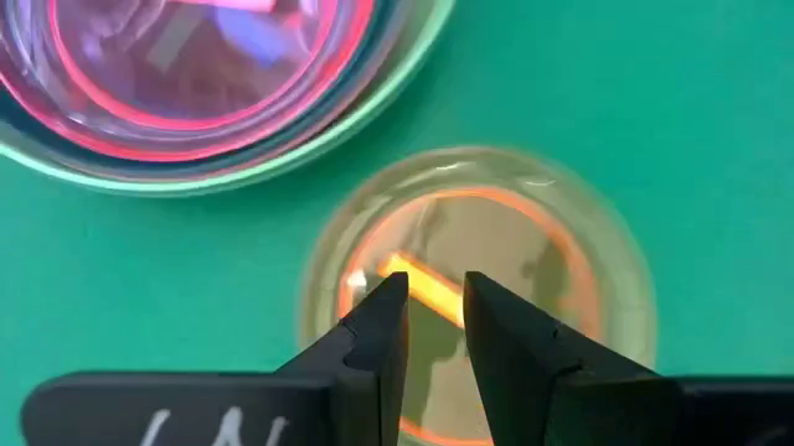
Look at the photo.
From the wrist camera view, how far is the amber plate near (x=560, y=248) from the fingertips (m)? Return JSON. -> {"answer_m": 0.104}
